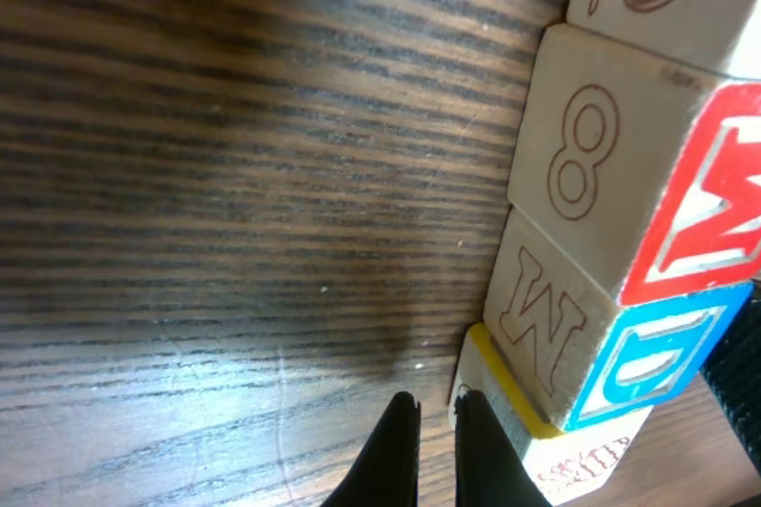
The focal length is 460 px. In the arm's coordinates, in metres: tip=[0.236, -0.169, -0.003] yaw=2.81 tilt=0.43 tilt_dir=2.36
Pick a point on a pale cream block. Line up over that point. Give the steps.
Pale cream block: pixel (760, 40)
Going straight down, the gripper lands at: (409, 378)
Offset right in the image ≈ 0.027 m
Offset up in the image ≈ 0.075 m
Image right, in the arm's axes = (cos(yaw), sin(yaw)) = (cos(2.81), sin(2.81)) = (-0.946, 0.326)
Image up, in the arm's axes = (-sin(yaw), cos(yaw)) = (-0.326, -0.946)
Move = offset right · image right + offset up · image up = 0.027 · (-0.946, 0.326) + 0.075 · (-0.326, -0.946) = (-0.050, -0.062) m
Goal = tip + move = (0.236, -0.169) + (-0.050, -0.062) = (0.186, -0.231) m
Distance to move = √((-0.050)² + (-0.062)²) = 0.080 m
Already lined up (within 0.02 m)? 0.080 ≥ 0.02, so no
